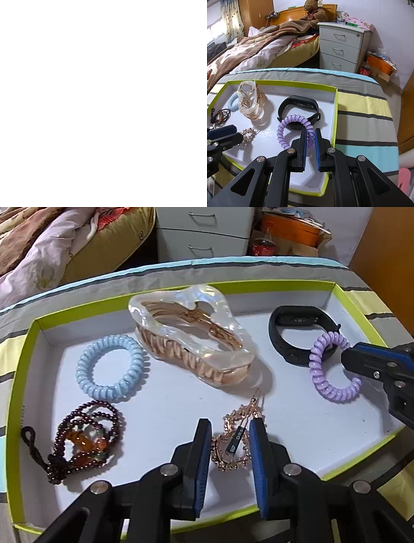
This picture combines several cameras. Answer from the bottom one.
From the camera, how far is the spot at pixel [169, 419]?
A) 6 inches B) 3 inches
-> A
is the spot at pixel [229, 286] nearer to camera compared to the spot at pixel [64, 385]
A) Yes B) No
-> B
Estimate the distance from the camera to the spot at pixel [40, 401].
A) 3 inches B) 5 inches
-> B
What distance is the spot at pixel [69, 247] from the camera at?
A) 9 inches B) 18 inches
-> B
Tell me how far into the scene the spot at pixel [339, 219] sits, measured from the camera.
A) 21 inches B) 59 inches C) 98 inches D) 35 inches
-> D
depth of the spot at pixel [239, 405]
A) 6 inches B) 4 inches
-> A
